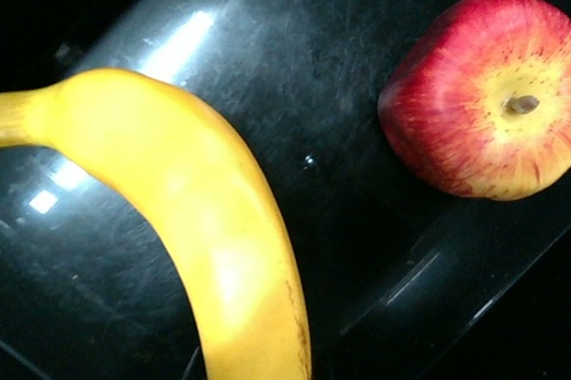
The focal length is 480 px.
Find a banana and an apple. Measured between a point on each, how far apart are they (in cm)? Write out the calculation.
Banana: pixel (133, 128), depth: about 13.3 cm
Apple: pixel (492, 104), depth: about 14.9 cm
Offset in the image plane: about 10.7 cm
Depth offset = 14.9 - 13.3 = 1.6 cm
Total distance = sqrt(offset in the image plane^2 + depth offset^2) = sqrt(10.7^2 + 1.6^2) = 10.8 cm
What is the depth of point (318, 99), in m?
0.20
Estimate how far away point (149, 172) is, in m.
0.13
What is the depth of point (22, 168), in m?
0.19
